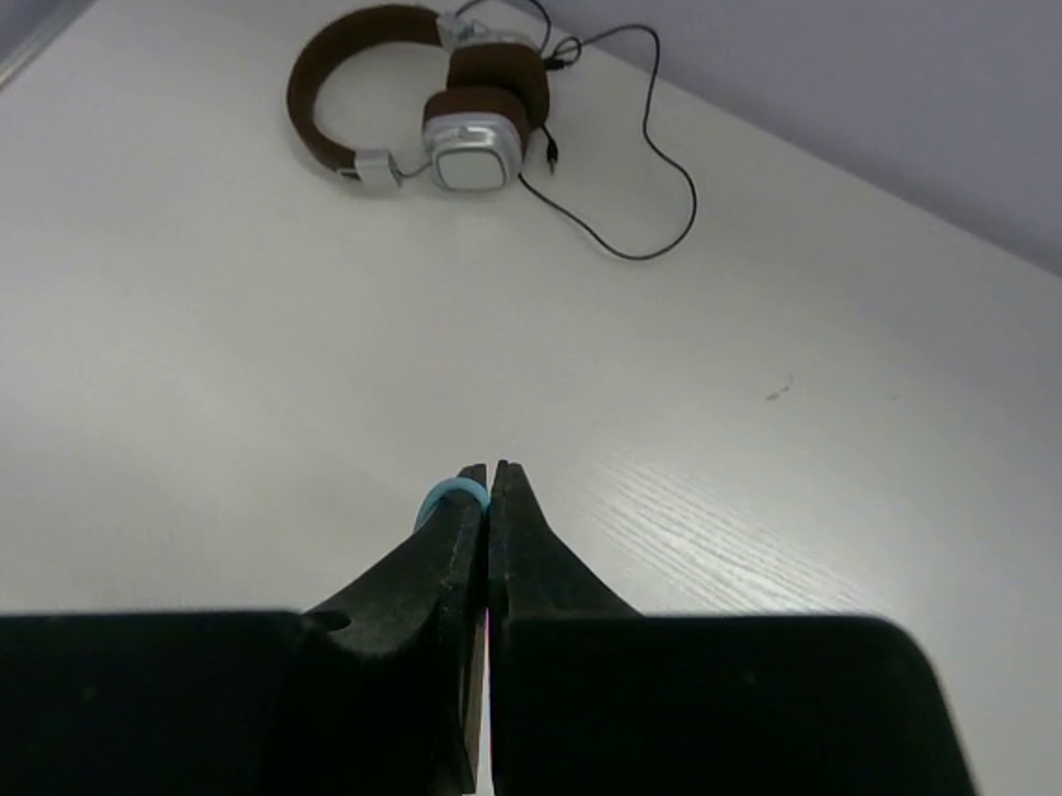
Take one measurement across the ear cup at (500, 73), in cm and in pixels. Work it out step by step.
Physical span ≈ 7.2 cm
Opposite edges: (455, 51), (549, 97)
Span in pixels = √((549 - 455)² + (97 - 51)²) = 105 px
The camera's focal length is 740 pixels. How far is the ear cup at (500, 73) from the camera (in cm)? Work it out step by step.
Distance = focal length · physical span / span in pixels = 740 · 7.2 / 105 = 50.7 cm
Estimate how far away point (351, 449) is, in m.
0.49
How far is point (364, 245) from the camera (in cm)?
53.6
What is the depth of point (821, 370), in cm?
49.9
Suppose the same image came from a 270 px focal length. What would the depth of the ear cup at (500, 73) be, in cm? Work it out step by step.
Distance = focal length · physical span / span in pixels = 270 · 7.2 / 105 = 18.5 cm
